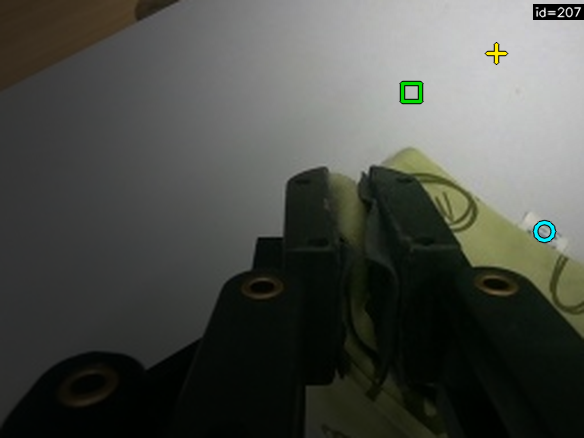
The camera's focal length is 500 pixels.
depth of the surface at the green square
Approximately 0.293 m
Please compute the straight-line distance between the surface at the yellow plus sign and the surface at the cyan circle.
Approximately 0.135 m
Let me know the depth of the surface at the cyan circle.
Approximately 0.254 m
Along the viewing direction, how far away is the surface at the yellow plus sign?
Approximately 0.322 m
